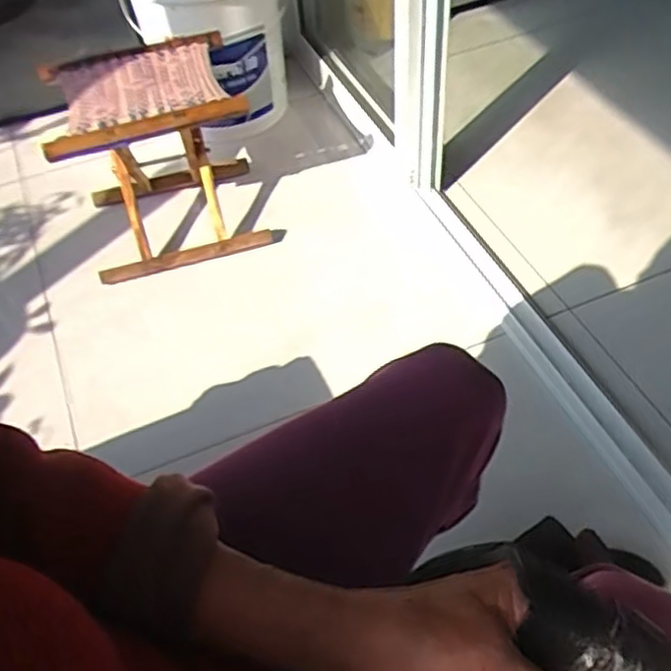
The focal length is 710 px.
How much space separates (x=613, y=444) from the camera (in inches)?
39.41

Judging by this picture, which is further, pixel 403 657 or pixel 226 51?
pixel 226 51

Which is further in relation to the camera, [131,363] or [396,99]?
[396,99]

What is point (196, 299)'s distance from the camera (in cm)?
126.4

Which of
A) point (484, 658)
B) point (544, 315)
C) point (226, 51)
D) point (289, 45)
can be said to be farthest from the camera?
point (289, 45)

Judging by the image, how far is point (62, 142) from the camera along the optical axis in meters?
1.041

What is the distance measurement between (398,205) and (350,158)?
192 mm

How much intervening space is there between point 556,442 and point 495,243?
381 millimetres

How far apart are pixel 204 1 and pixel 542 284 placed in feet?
2.567

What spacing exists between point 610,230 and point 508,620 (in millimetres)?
1104

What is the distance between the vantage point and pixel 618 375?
3.732 feet

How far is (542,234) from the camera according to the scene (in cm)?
126.2

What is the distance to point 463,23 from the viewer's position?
1.789 m

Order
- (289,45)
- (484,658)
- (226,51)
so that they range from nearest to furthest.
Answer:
(484,658)
(226,51)
(289,45)

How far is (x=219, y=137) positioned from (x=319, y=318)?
47.5 cm

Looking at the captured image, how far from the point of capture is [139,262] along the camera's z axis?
1253 millimetres

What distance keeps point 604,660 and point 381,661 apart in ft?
0.295

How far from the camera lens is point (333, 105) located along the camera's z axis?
5.139 feet

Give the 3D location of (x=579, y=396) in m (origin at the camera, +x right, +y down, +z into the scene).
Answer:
(0.360, 0.090, 1.056)

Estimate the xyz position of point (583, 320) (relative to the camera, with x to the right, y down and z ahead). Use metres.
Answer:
(0.410, -0.025, 1.178)

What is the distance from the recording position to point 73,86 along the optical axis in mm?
1185

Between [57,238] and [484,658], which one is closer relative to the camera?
[484,658]

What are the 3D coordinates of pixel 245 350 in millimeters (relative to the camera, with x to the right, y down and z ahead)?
(-156, 26, 1233)
